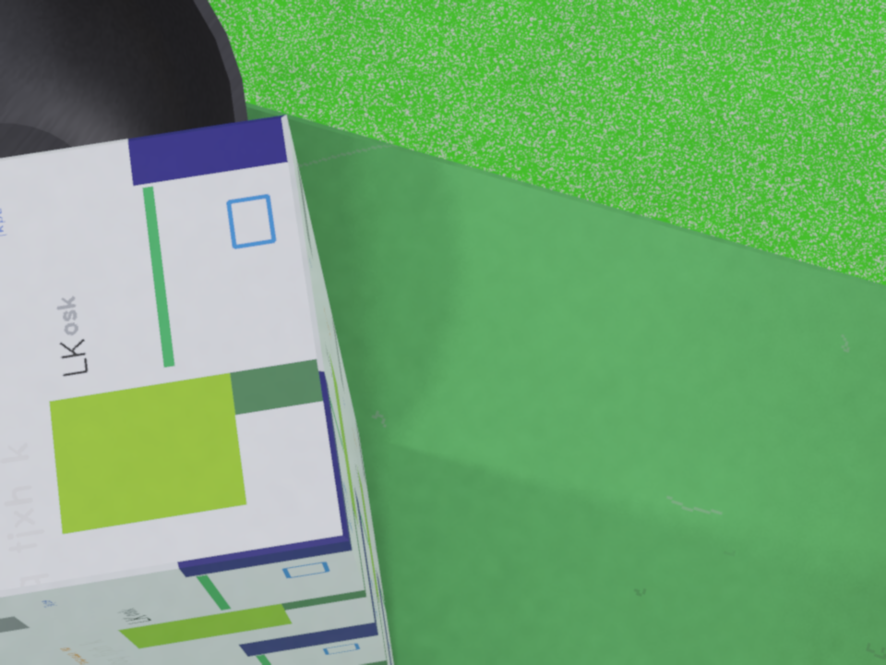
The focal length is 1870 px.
**Say the depth of the spot at pixel x=53, y=297.**
10.8 inches

**Which is closer: the spot at pixel x=225, y=102, the spot at pixel x=221, y=361?**
the spot at pixel x=221, y=361

**Work out how far the spot at pixel x=157, y=72 is from the camera's viewpoint.**
18.4 inches

**Of the two, the spot at pixel x=142, y=9 and the spot at pixel x=12, y=292, which is closest to the camera?**
the spot at pixel x=12, y=292

**Please report the distance between the lens and the spot at pixel x=163, y=127.**
18.5 inches

**Give an estimate of the distance between the spot at pixel x=157, y=72 and the spot at pixel x=221, y=361.**
8.4 inches

